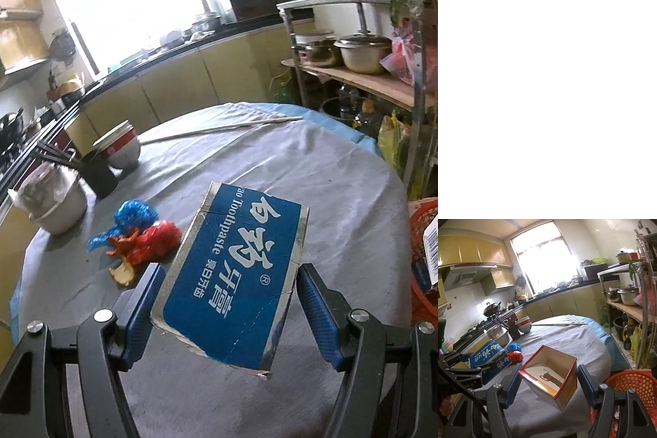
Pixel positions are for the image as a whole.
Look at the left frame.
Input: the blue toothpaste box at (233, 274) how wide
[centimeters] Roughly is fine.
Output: 5 cm
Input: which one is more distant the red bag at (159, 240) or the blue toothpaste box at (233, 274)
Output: the red bag
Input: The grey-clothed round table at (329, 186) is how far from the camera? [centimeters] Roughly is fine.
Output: 36 cm
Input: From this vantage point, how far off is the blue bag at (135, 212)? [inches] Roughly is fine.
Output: 15 in
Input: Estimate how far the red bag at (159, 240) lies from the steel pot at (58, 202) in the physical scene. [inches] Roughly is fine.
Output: 12 in
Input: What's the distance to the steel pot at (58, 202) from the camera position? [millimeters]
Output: 456 mm
